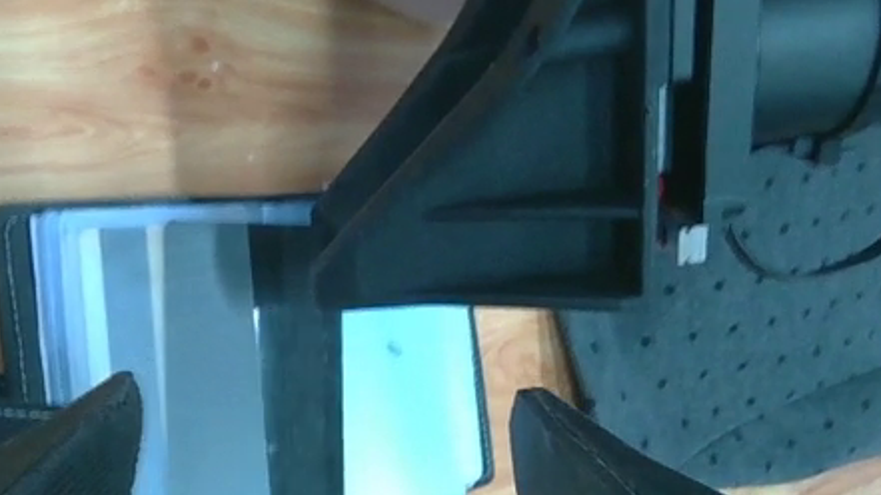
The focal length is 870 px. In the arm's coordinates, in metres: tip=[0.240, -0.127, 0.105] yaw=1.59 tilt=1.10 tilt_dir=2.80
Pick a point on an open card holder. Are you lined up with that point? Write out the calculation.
Open card holder: pixel (74, 322)
Spot straight below the gripper: (120, 387)
Offset right in the picture ≈ -0.016 m
Offset up in the picture ≈ 0.016 m
Picture right, in the arm's axes = (cos(yaw), sin(yaw)) = (cos(1.59), sin(1.59)) = (-0.019, 1.000)
Picture up, in the arm's axes = (-sin(yaw), cos(yaw)) = (-1.000, -0.019)
Move = offset right · picture right + offset up · picture up = -0.016 · (-0.019, 1.000) + 0.016 · (-1.000, -0.019) = (-0.016, -0.016) m
Goal = tip + move = (0.240, -0.127) + (-0.016, -0.016) = (0.224, -0.143) m
Distance to move = √((-0.016)² + (-0.016)²) = 0.023 m
Lined up (within 0.02 m)? 0.023 ≥ 0.02, so no
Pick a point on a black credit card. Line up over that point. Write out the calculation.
Black credit card: pixel (302, 420)
Spot straight below the gripper: (120, 387)
Offset right in the picture ≈ 0.051 m
Offset up in the picture ≈ -0.008 m
Picture right, in the arm's axes = (cos(yaw), sin(yaw)) = (cos(1.59), sin(1.59)) = (-0.019, 1.000)
Picture up, in the arm's axes = (-sin(yaw), cos(yaw)) = (-1.000, -0.019)
Move = offset right · picture right + offset up · picture up = 0.051 · (-0.019, 1.000) + (-0.008) · (-1.000, -0.019) = (0.007, 0.051) m
Goal = tip + move = (0.240, -0.127) + (0.007, 0.051) = (0.247, -0.076) m
Distance to move = √(0.007² + 0.051²) = 0.051 m
Already lined up (within 0.02 m)? 0.051 ≥ 0.02, so no
